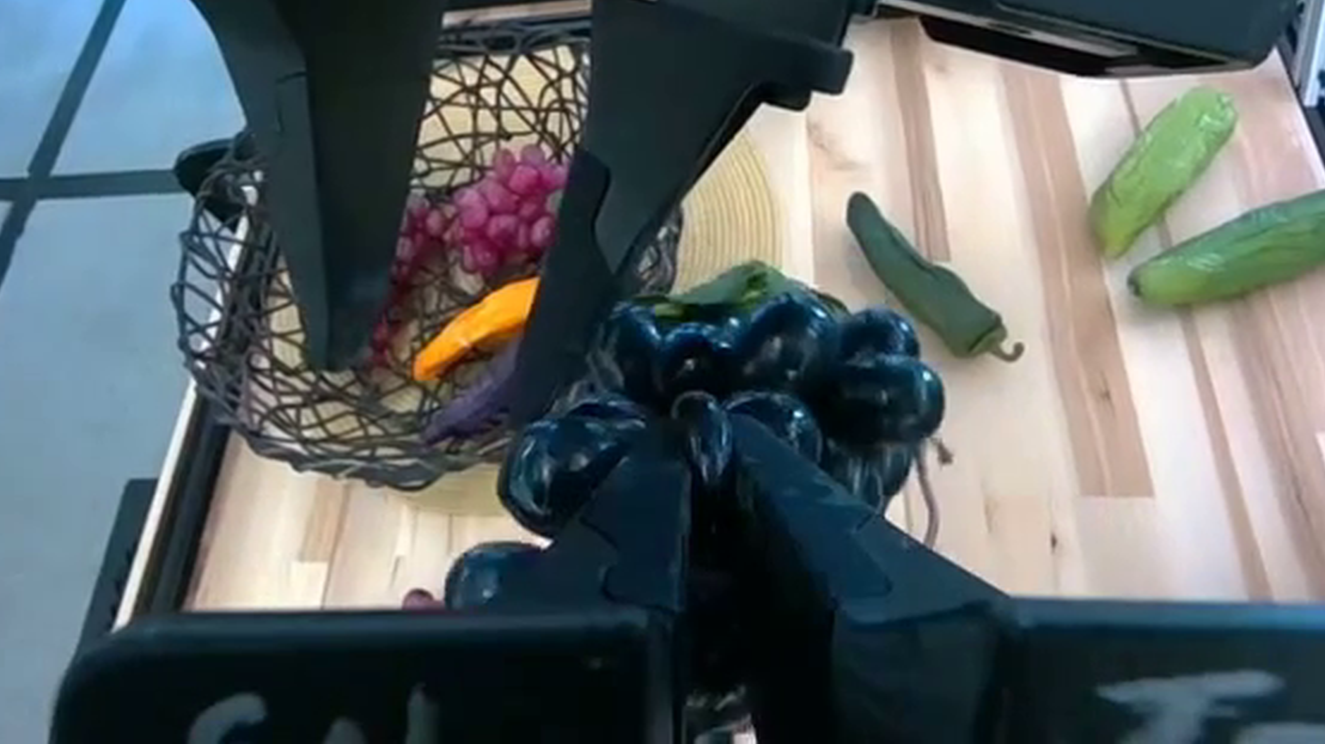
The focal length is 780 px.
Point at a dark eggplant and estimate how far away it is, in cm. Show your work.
Position in the image: (565, 453)
Edge pixels: (514, 516), (592, 419)
Size in the image = sqrt((592 - 514)^2 + (516 - 419)^2) = 124 px
Actual size: about 1.7 cm
Depth = focal length * actual size / size in the image = 780 * 1.7 / 124 = 10.7 cm
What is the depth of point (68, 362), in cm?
163.5
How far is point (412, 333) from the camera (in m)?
0.538
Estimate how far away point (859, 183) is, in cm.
53.7
